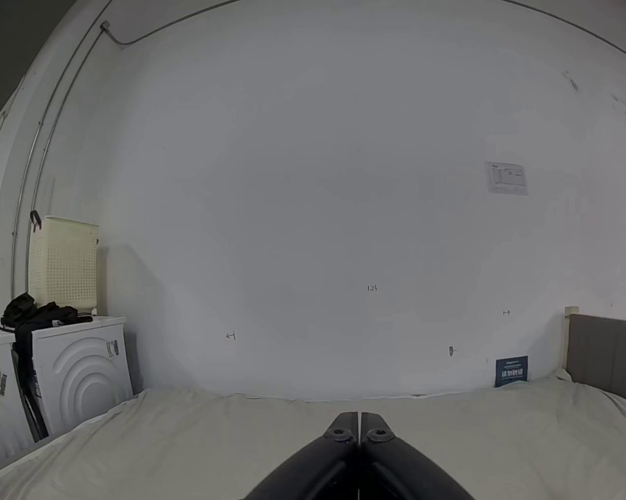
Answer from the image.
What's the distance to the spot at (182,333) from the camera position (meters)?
1.251 m
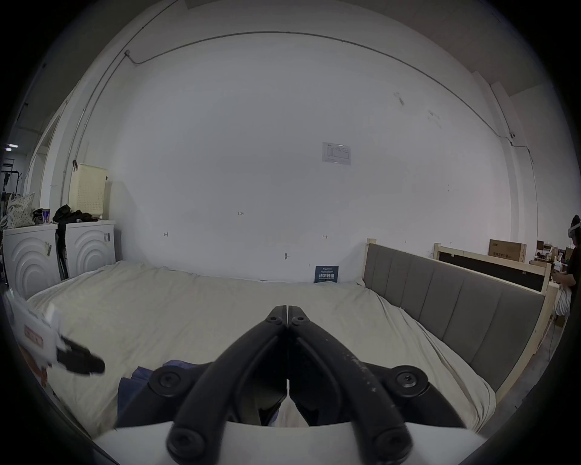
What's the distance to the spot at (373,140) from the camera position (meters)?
1.184 m
